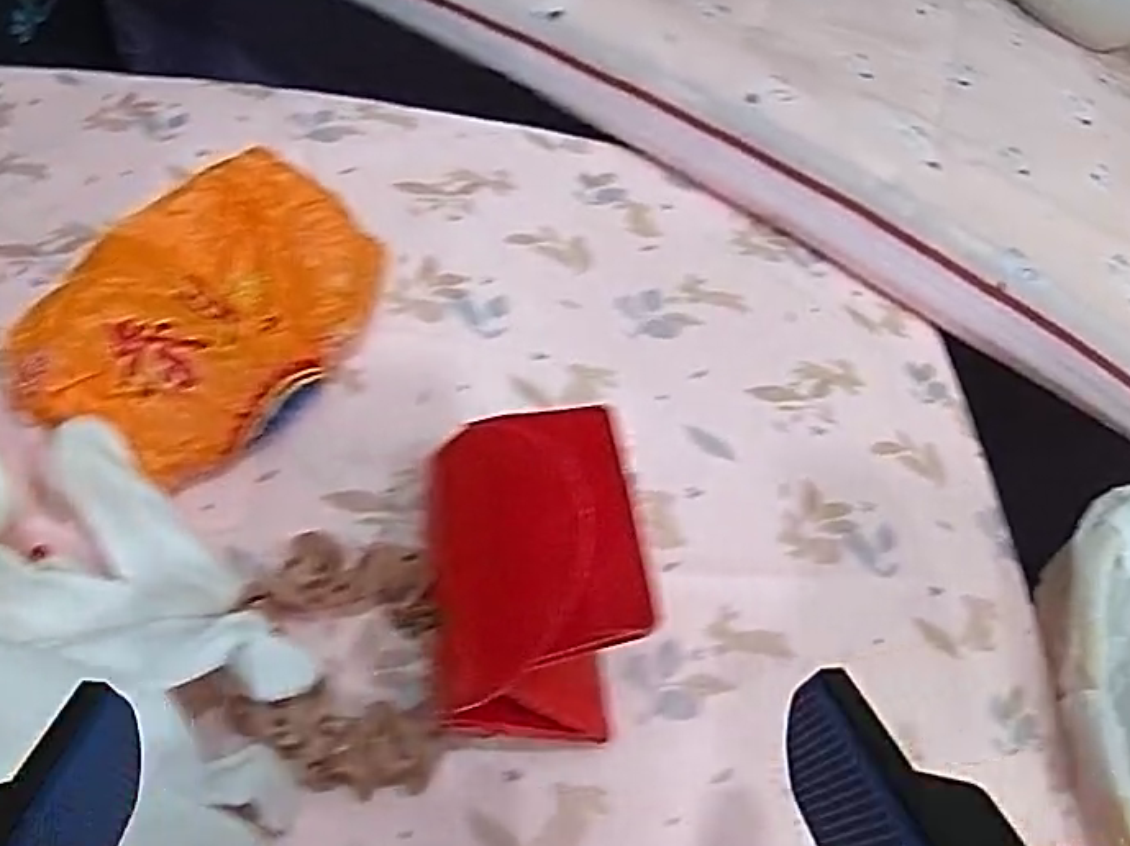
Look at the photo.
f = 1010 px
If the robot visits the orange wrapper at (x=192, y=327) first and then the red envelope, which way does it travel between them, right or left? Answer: right
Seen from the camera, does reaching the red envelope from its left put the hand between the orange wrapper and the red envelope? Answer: yes
